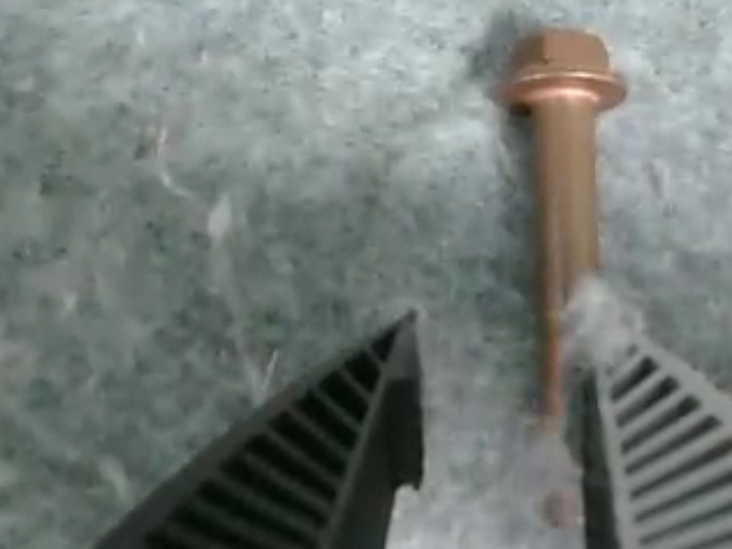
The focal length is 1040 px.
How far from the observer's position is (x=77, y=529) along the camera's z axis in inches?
5.91

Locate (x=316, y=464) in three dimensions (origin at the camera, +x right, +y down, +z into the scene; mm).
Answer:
(-5, 19, 109)

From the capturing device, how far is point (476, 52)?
171 millimetres

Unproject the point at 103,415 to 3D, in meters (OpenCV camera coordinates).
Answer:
(-0.036, 0.019, 0.153)

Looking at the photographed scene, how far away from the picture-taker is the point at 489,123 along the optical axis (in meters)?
0.168

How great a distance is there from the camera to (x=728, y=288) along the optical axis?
0.535 feet

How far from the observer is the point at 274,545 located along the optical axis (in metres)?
0.097

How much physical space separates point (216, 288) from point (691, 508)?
0.281 feet

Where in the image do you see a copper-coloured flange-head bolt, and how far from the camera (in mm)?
[559, 181], 161 mm

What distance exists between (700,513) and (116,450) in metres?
0.088

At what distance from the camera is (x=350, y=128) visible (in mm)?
166

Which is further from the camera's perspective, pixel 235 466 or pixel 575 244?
pixel 575 244

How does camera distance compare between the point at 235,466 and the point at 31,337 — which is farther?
the point at 31,337

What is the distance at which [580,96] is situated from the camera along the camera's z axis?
165mm

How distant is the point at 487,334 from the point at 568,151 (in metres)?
0.032

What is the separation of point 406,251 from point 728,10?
73 mm

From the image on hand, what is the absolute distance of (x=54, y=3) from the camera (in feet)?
0.549
